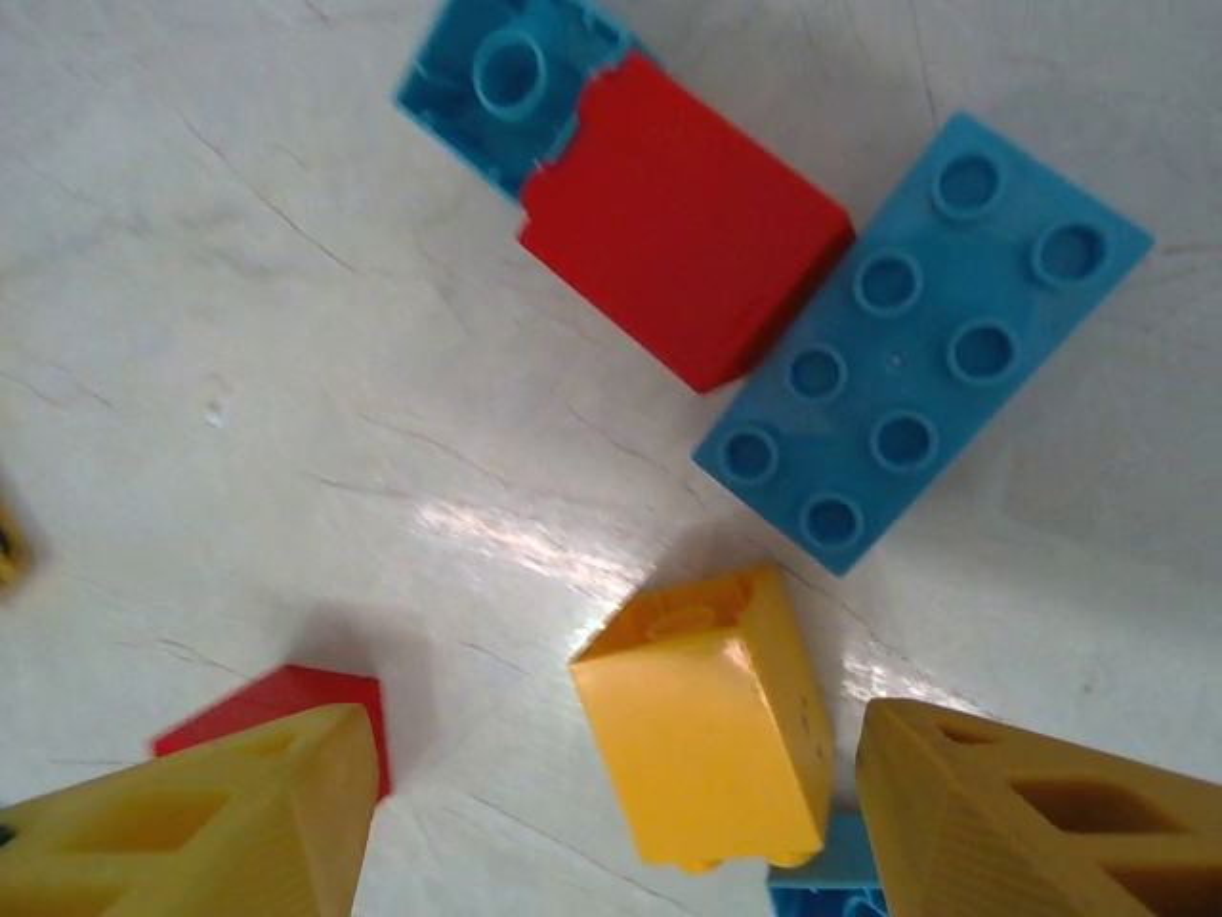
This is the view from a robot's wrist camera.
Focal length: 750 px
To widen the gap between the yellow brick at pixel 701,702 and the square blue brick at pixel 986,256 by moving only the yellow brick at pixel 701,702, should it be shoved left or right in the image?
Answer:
Left
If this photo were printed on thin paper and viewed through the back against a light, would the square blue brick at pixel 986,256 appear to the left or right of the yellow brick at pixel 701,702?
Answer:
Left
